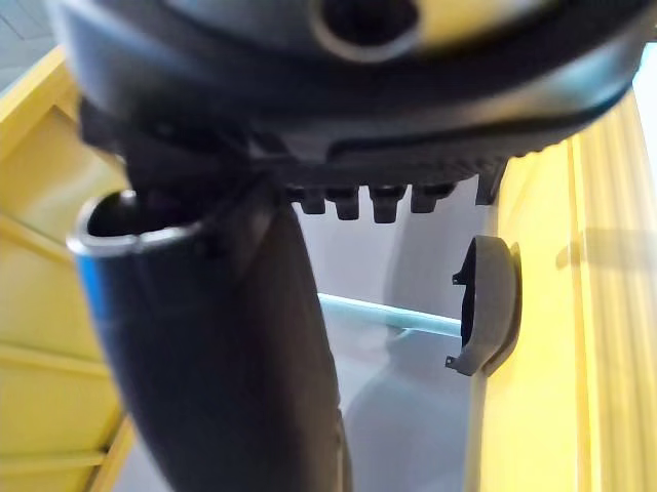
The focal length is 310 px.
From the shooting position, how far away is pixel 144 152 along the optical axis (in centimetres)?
5.7

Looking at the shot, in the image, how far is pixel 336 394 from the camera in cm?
9.1

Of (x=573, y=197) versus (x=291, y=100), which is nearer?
(x=291, y=100)

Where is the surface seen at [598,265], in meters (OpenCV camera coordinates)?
(0.127, 0.007, 0.150)

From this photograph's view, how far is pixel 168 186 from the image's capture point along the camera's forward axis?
58 millimetres

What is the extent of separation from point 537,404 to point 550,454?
0.096 feet

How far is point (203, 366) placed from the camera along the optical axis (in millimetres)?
52

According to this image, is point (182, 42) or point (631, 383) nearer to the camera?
point (182, 42)

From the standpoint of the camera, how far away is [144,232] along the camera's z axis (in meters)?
0.054

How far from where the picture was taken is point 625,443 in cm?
12.1

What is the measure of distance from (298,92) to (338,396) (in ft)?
0.275

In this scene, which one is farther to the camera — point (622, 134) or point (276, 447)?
point (622, 134)

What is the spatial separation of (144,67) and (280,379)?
6.1cm

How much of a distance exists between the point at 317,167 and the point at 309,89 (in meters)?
0.016

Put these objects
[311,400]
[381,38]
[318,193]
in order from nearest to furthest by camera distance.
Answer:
[381,38]
[311,400]
[318,193]

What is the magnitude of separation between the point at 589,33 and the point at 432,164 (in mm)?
30

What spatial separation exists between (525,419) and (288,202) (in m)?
0.193

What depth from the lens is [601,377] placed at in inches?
5.16

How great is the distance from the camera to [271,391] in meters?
0.060

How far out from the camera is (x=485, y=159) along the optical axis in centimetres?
6.2

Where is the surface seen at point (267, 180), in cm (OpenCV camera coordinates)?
(-1.3, -1.4, 6.1)

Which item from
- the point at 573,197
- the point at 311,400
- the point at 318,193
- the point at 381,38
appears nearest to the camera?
the point at 381,38

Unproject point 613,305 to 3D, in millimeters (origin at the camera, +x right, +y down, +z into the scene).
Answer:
(127, 25, 141)
